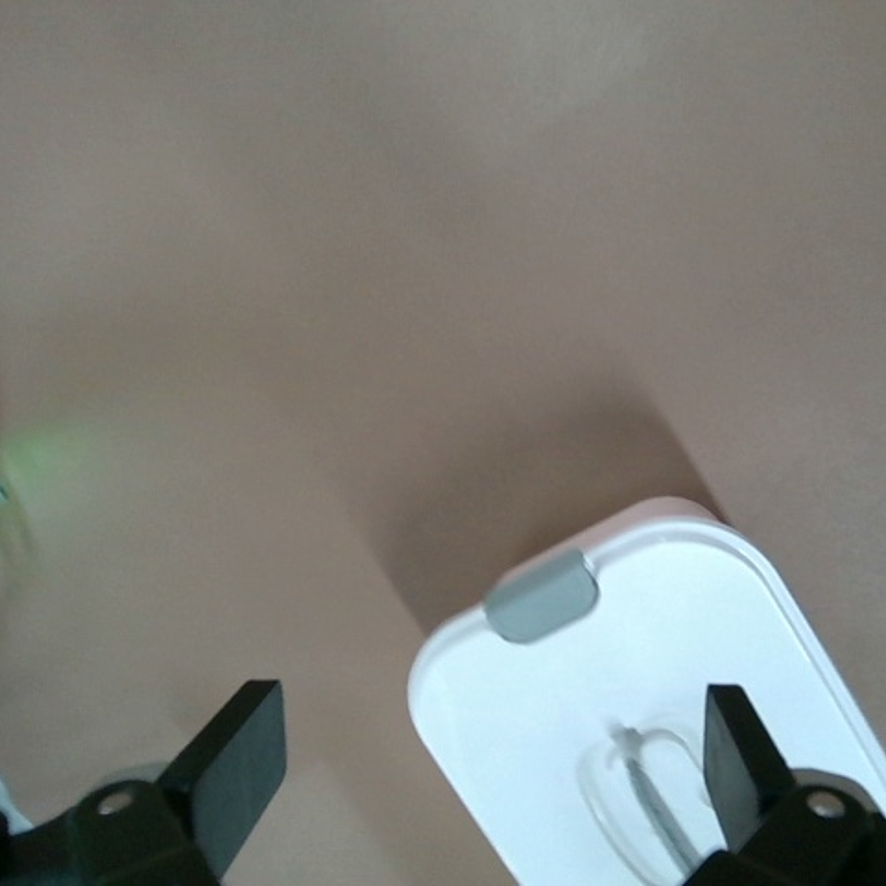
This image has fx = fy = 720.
<question>Does the lid @ [720, 610] sit on the left-hand side of the gripper in this picture? Return a boolean.</question>
<answer>False</answer>
<question>Say the depth of the lid @ [720, 610]. [inches]</question>
<answer>15.1</answer>
